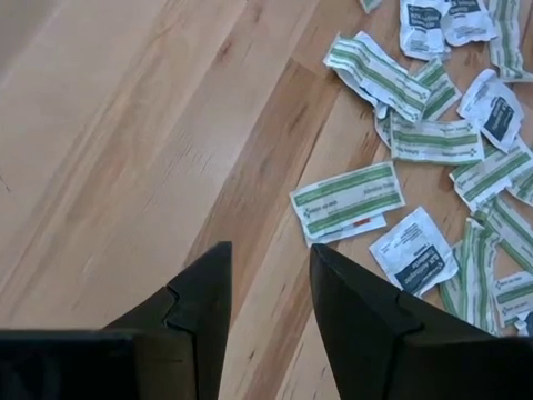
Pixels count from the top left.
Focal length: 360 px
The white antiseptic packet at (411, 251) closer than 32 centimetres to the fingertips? Yes.
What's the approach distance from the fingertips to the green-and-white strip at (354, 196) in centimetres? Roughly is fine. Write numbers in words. Fourteen centimetres.
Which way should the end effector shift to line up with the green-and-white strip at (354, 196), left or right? Right.
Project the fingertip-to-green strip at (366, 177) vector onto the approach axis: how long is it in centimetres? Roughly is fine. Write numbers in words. Fifteen centimetres.
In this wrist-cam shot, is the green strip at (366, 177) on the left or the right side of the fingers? Right.
